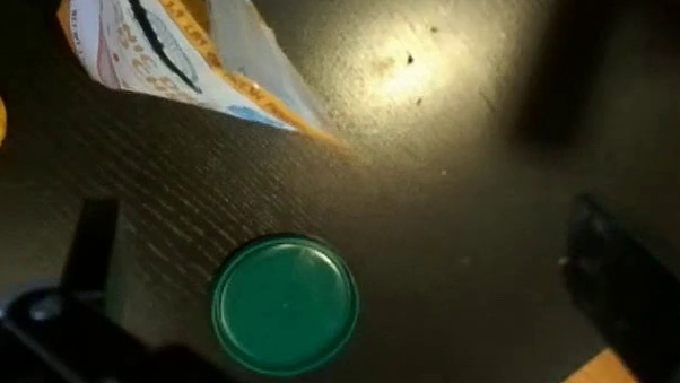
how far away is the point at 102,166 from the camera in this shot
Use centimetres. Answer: 45.0 centimetres.
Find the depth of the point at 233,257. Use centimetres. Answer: 48.3 centimetres.
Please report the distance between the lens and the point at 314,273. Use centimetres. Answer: 49.8 centimetres.
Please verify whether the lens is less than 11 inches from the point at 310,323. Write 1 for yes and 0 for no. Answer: 0
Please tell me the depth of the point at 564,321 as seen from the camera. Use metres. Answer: 0.548 metres.
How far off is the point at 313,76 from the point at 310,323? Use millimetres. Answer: 149 millimetres.
